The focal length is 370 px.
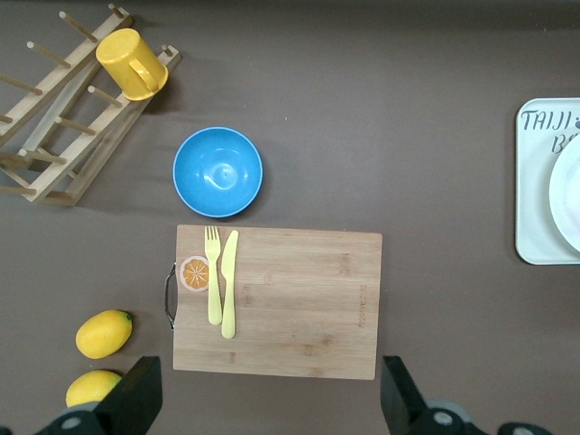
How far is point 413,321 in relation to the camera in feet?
1.959

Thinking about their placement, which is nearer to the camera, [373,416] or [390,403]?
[390,403]

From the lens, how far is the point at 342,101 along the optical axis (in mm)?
599

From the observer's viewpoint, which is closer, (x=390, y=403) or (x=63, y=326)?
(x=390, y=403)

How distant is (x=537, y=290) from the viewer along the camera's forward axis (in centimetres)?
59.0

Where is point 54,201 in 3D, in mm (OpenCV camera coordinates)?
(-355, -24, 562)

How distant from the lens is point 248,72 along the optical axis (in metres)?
0.604

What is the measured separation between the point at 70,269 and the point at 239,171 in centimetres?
32.4

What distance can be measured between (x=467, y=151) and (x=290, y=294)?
364 mm

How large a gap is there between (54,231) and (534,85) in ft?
2.673

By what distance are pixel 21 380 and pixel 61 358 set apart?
0.250 feet

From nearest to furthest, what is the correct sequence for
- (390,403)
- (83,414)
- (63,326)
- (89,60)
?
1. (83,414)
2. (390,403)
3. (89,60)
4. (63,326)

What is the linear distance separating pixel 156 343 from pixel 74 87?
42.7 centimetres

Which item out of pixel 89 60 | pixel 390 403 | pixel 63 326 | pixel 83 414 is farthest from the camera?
pixel 63 326

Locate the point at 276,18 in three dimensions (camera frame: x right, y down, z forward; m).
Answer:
(-0.022, -0.319, 0.602)

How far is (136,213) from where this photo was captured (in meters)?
0.611

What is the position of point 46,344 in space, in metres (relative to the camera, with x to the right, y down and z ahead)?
(-0.405, 0.210, 0.617)

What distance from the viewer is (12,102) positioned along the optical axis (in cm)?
61.6

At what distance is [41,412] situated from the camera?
0.617 metres

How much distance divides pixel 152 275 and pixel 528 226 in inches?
24.14

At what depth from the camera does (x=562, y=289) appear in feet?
1.931

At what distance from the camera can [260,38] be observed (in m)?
0.603
